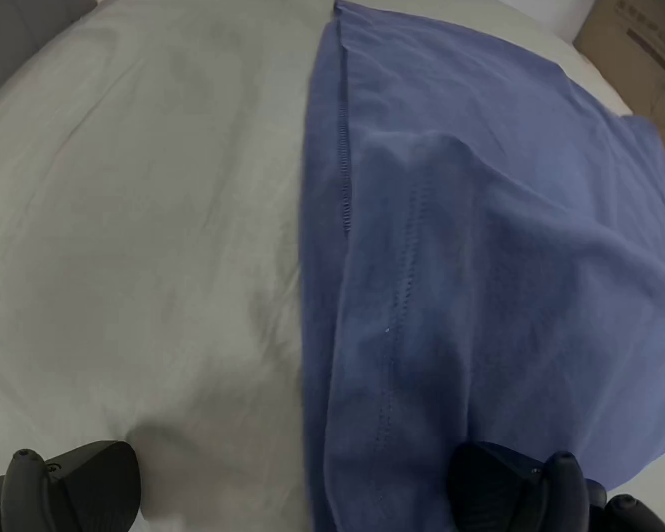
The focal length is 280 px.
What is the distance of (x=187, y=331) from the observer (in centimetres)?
8.1

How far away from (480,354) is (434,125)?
0.318 feet

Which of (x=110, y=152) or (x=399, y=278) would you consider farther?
(x=110, y=152)

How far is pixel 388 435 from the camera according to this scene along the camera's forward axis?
0.221 feet

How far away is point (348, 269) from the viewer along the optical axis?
0.269 ft

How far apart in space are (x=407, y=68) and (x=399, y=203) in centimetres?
10.9

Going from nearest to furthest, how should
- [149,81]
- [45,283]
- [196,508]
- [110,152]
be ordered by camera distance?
[196,508]
[45,283]
[110,152]
[149,81]

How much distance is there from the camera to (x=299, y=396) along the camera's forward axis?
0.074m

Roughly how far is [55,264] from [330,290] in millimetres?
122

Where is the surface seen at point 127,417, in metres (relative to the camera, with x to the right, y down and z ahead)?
(-0.068, 0.049, 0.069)

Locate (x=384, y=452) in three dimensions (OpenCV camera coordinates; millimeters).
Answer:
(16, 51, 67)

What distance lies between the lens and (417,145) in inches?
3.99

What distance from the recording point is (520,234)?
9.5 cm

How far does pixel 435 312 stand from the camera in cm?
7.8

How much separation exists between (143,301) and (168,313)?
0.039 feet

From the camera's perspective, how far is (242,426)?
0.231 feet

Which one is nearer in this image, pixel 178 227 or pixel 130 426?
pixel 130 426

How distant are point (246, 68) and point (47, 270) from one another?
0.491ft

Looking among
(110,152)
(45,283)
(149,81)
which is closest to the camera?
(45,283)

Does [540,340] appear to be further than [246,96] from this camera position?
No

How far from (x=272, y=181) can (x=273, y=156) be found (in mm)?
13

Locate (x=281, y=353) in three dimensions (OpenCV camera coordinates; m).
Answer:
(-0.015, 0.025, 0.078)

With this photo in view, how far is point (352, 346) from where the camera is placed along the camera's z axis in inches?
2.93
